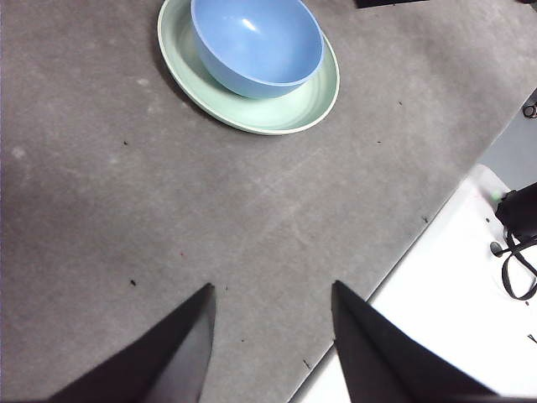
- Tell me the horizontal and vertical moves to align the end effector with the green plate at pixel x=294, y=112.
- right 0.8 inches, up 0.6 inches
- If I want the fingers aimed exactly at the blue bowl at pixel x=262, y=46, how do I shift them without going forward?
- left 0.6 inches, up 3.3 inches
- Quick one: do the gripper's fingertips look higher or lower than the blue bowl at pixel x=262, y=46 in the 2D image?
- lower
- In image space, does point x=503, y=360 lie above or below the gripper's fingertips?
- below
